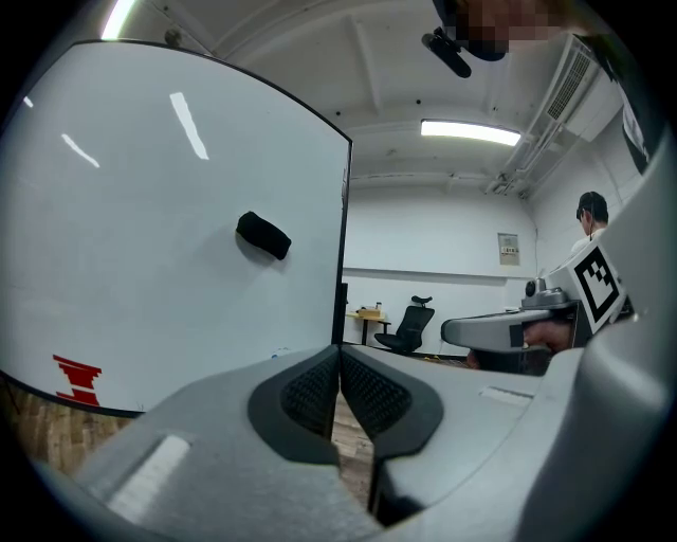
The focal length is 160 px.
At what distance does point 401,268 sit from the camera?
258.1cm

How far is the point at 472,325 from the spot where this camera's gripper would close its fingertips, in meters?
0.125

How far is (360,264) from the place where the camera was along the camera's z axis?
2848mm

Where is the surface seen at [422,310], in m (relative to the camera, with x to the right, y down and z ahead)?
(1.299, 0.634, 2.249)

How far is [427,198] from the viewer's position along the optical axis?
250.9cm

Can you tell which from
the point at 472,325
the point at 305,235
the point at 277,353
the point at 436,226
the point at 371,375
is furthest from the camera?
the point at 436,226

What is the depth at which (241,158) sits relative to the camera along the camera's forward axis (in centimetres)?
28.2

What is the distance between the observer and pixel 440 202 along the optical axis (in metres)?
2.420

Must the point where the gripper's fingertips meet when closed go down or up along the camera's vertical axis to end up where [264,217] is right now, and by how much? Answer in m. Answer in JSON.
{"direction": "up", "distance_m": 0.171}

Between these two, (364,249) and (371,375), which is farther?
(364,249)

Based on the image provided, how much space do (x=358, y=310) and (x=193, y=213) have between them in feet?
8.043

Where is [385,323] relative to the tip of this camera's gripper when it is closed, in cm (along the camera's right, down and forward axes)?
(74.9, 80.8, 230.9)

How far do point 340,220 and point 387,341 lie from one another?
2.051 m

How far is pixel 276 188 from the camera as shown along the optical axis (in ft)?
1.145

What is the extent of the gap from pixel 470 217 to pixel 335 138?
9.441ft

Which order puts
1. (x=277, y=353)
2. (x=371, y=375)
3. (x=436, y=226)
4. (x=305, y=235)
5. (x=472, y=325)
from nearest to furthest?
(x=371, y=375)
(x=472, y=325)
(x=277, y=353)
(x=305, y=235)
(x=436, y=226)

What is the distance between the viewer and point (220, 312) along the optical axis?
0.869 ft

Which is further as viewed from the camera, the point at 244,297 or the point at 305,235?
the point at 305,235

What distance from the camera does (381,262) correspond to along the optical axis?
2.715 metres

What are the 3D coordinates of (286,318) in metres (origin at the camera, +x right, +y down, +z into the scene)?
(-0.126, 0.118, 0.369)

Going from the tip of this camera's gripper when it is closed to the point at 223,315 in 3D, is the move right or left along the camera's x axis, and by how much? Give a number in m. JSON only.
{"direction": "left", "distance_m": 0.233}

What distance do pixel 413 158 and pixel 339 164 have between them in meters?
2.660

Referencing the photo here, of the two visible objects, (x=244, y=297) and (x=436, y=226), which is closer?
(x=244, y=297)

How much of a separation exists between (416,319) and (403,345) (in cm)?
47.4

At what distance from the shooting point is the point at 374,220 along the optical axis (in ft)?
9.282

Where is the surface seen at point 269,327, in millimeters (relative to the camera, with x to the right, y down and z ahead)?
(-158, 133, 337)

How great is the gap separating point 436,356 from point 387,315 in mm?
1087
